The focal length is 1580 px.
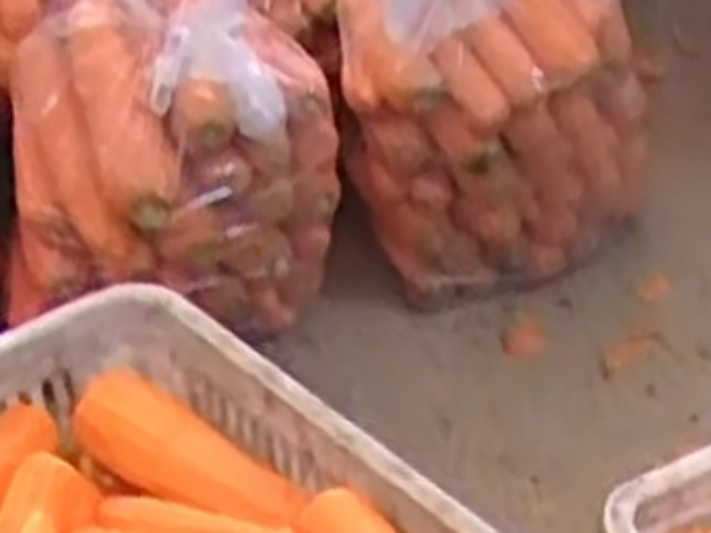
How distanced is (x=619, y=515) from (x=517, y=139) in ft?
2.141

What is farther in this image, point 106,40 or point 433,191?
point 433,191

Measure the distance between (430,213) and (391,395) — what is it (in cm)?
17.9

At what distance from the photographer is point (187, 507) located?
96.8 cm

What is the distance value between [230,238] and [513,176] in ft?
0.898

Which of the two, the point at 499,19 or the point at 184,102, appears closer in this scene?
the point at 184,102

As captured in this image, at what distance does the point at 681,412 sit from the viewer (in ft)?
4.873

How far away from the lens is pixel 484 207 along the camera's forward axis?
4.874ft

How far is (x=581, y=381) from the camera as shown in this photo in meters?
1.484

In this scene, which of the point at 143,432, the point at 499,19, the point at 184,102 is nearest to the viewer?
the point at 143,432

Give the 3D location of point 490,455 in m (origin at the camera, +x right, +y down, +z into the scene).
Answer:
(0.129, 0.180, 1.495)

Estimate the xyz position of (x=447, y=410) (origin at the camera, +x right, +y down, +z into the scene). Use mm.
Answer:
(88, 137, 1507)

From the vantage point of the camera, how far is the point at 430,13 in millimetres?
1433

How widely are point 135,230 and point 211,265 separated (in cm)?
10.0

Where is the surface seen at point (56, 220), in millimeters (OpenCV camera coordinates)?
(-245, -38, 1339)

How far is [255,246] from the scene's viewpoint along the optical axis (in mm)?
1428

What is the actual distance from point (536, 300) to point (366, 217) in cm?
18.0

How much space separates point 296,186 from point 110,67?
19.6 centimetres

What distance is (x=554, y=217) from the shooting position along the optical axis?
1.549 metres

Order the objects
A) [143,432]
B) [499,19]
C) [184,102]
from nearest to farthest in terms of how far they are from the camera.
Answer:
[143,432] < [184,102] < [499,19]

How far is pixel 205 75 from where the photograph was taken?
4.243 feet

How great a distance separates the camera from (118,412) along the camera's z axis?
1.017m

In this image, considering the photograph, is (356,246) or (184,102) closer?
(184,102)
